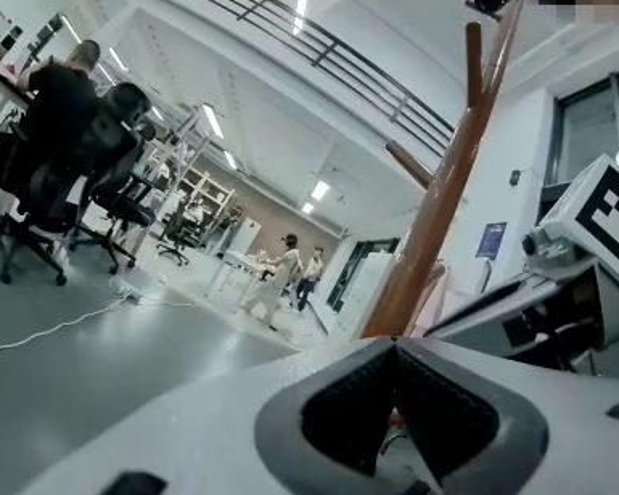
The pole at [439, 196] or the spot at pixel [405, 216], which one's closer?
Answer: pole at [439, 196]
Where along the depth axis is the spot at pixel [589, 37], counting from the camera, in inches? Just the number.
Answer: 41.4
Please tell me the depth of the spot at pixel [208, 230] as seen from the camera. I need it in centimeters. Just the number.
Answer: 739.3
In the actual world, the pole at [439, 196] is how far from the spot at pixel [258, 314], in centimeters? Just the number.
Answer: 481.8
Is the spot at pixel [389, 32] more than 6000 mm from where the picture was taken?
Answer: No
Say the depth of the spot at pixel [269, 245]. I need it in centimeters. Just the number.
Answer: 772.1
